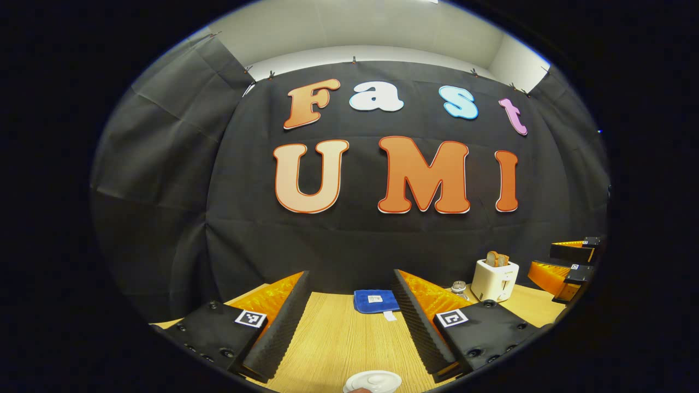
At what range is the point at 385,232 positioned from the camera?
0.607 metres

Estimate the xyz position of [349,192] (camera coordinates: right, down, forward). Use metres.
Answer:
(-0.003, -0.030, 0.636)

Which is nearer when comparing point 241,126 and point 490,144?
point 490,144

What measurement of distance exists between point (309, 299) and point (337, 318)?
17.1 centimetres

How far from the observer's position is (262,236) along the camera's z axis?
63.7 cm

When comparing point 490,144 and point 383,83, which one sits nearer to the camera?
point 490,144

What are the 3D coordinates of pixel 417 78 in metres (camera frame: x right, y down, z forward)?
(0.339, -0.696, 0.623)

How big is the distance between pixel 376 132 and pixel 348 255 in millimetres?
548

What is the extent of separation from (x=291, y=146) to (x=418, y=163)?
1.648 ft

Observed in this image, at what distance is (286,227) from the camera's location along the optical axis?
64.4cm

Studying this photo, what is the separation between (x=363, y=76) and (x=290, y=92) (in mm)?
378

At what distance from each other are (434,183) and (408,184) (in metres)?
0.099

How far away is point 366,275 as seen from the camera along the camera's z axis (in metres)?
0.614

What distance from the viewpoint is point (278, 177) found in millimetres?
646

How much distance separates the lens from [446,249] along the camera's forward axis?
21.99 inches

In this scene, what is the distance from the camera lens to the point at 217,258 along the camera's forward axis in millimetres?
570

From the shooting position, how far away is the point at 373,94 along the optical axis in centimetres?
65.3

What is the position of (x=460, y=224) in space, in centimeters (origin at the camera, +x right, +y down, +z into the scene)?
(40.8, 10.0, 54.8)

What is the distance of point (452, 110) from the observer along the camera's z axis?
57.0 cm

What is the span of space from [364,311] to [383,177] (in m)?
0.541
